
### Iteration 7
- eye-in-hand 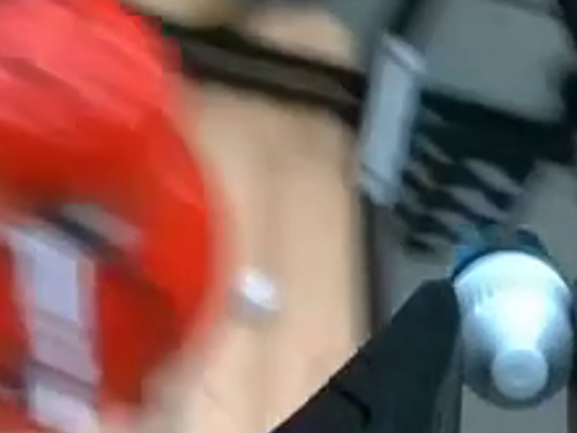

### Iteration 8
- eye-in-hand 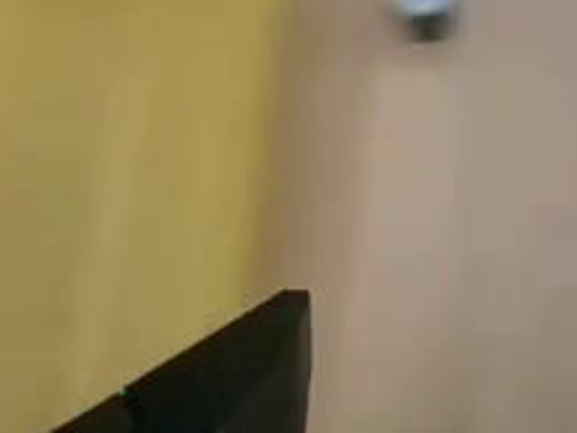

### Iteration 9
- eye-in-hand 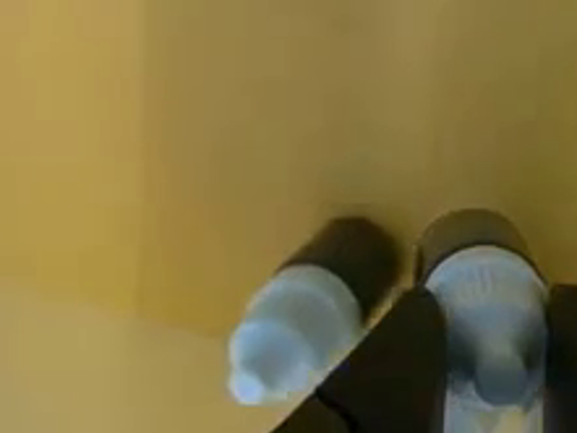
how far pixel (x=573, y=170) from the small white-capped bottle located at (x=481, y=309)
5.8 centimeters
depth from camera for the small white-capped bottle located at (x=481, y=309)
10.0 centimeters
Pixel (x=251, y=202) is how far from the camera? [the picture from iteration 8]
30.8 centimeters
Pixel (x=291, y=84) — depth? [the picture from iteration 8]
31.4 centimeters
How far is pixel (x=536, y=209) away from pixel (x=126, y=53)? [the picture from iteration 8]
16.4 centimeters
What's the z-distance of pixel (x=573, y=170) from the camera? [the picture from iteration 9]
14.7 centimeters
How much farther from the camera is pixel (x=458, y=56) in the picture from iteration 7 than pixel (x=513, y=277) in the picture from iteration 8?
250.0 centimeters
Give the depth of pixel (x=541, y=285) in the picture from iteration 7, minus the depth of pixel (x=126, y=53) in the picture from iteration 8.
-22.7 centimeters
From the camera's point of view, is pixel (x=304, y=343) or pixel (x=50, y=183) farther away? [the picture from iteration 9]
pixel (x=50, y=183)
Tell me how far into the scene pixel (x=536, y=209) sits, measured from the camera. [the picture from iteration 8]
28.7 centimeters
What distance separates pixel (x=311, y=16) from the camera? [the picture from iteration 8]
31.7 centimeters
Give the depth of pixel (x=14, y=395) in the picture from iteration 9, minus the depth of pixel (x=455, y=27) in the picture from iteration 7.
-268.9 centimeters
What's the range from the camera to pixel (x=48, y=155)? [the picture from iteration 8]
32.8 centimeters
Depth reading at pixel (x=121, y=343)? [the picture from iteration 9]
19.8 centimeters
